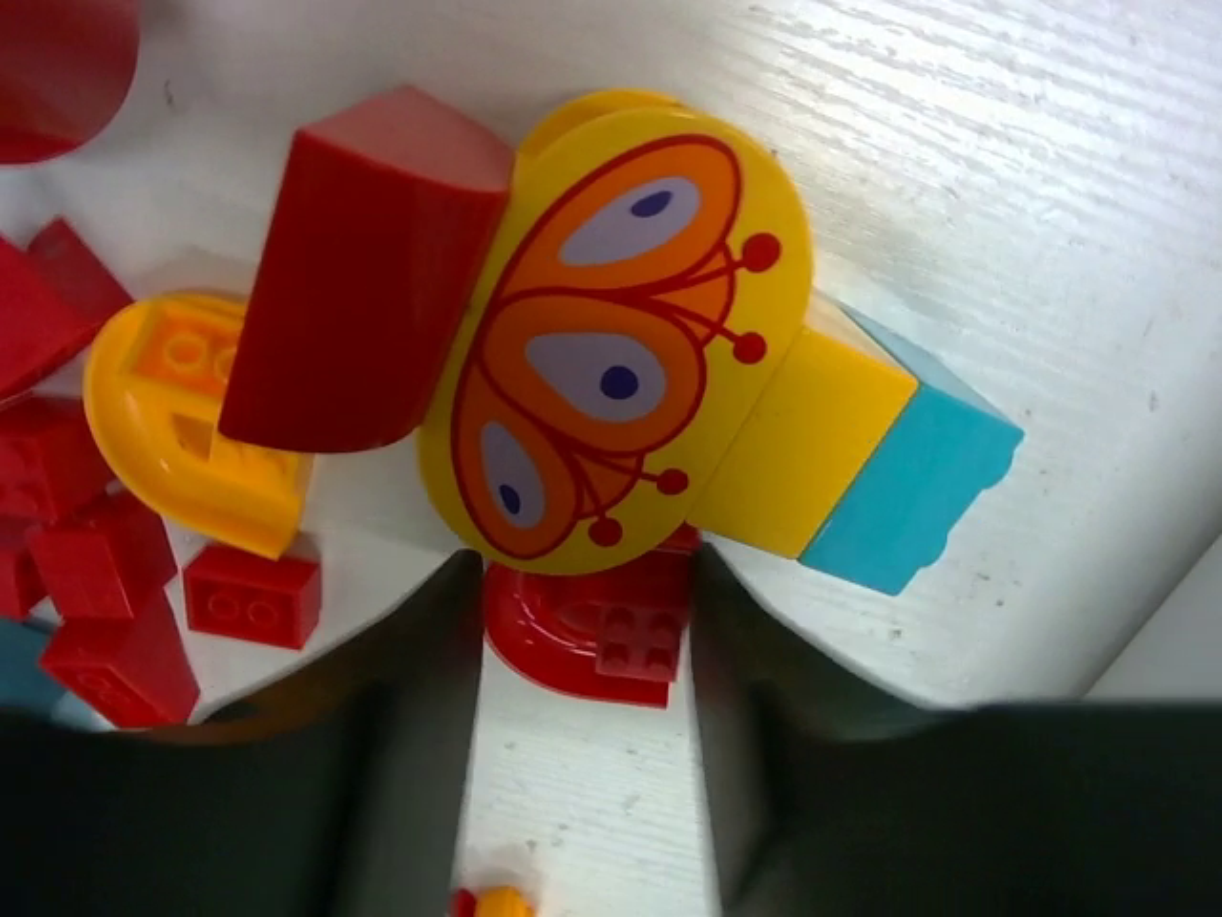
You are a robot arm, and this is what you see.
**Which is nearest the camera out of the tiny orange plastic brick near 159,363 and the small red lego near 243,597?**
the tiny orange plastic brick

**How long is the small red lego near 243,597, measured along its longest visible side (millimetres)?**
approx. 26 mm

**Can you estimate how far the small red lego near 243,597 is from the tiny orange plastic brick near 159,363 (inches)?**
approx. 2.0 in

